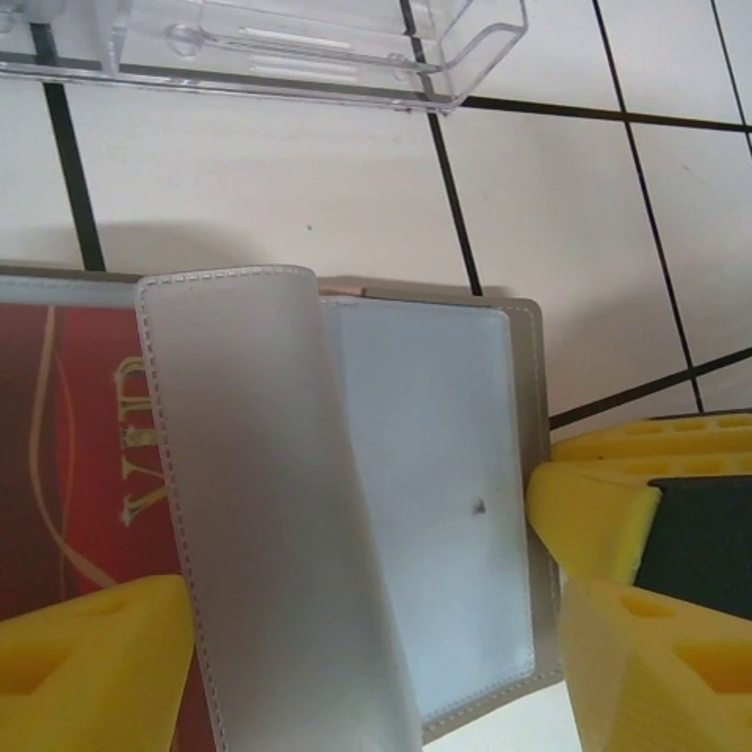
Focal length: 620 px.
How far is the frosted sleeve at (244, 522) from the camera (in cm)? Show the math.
Actual span: about 3.3 cm
Edge pixels: (176, 537), (363, 497)
Span in pixels = sqrt((363 - 176)^2 + (537 - 497)^2) = 191 px
Distance from the camera = focal length * actual span / span in pixels = 620 * 3.3 / 191 = 10.7 cm
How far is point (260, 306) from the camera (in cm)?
10.7
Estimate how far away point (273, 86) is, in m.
0.148
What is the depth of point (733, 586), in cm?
12.4
